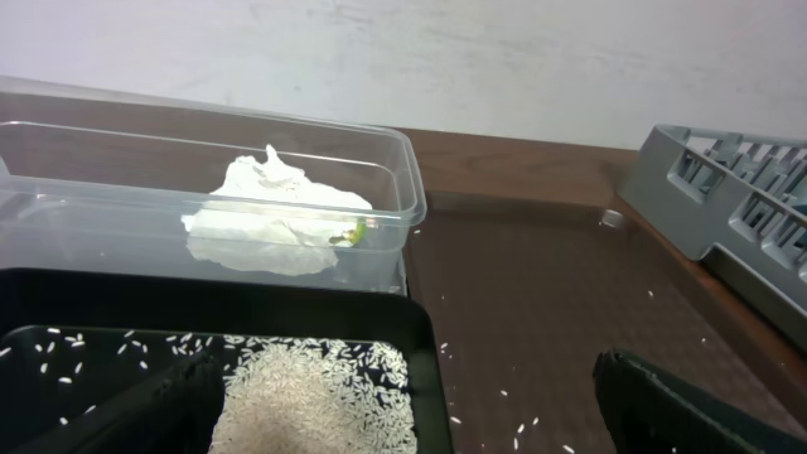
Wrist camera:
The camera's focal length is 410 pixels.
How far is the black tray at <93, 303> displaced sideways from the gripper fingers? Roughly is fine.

Probably 19 centimeters to the left.

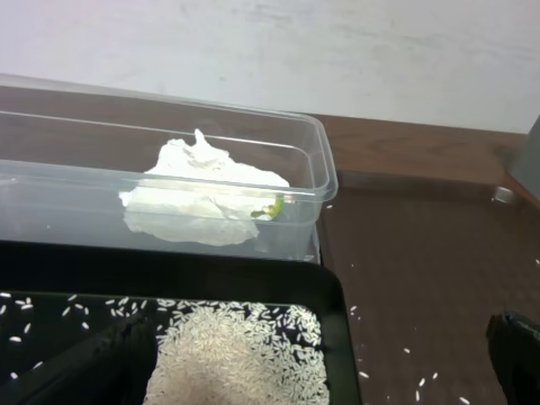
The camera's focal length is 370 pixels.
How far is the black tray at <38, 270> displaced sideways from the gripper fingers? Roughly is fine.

Probably 19 centimeters to the left.

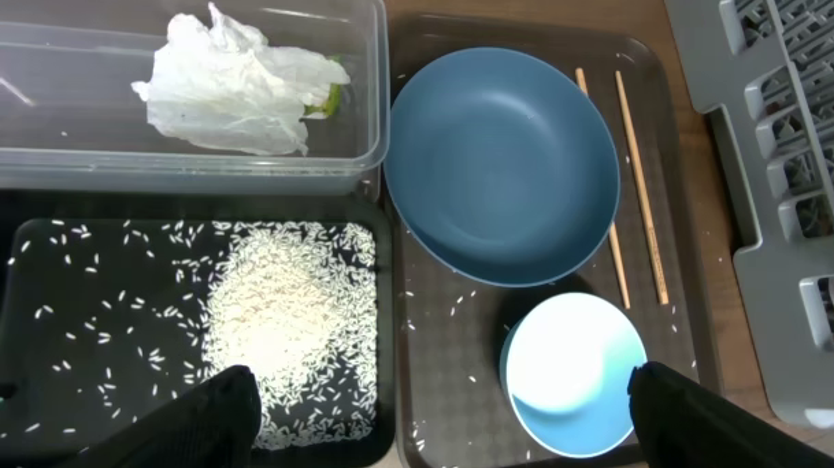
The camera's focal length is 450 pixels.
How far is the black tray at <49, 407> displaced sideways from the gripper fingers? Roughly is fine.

Probably 25 centimeters to the left.

